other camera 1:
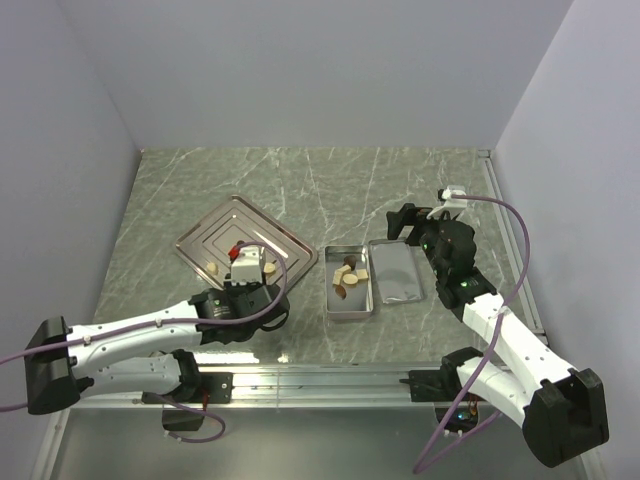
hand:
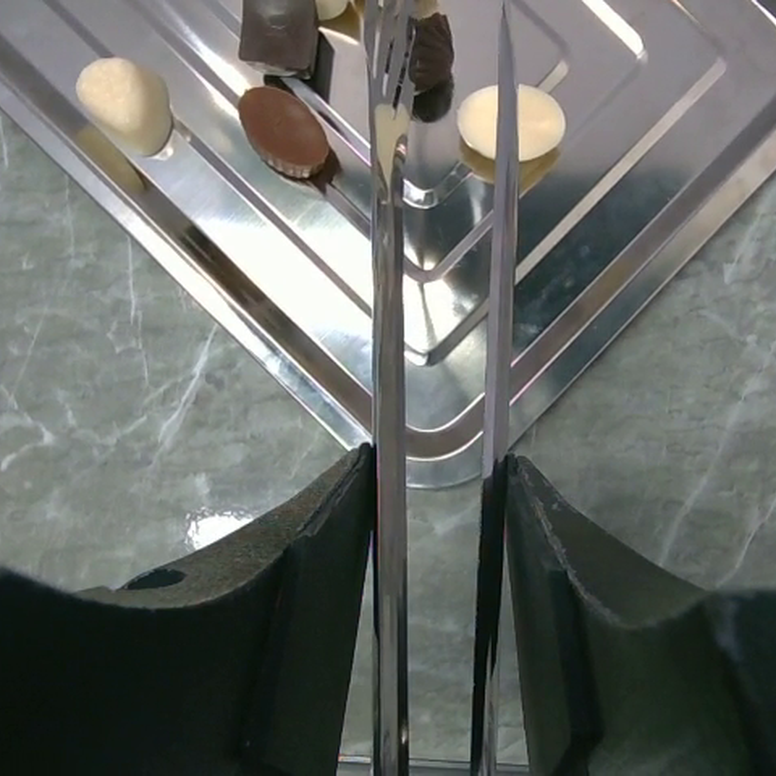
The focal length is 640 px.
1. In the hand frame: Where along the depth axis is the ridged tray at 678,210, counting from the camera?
Roughly 247 mm.
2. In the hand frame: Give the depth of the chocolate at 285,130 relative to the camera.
Roughly 232 mm.
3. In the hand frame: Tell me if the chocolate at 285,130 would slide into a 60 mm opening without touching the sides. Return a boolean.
True
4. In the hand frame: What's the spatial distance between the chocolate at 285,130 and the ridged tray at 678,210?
Roughly 153 mm.
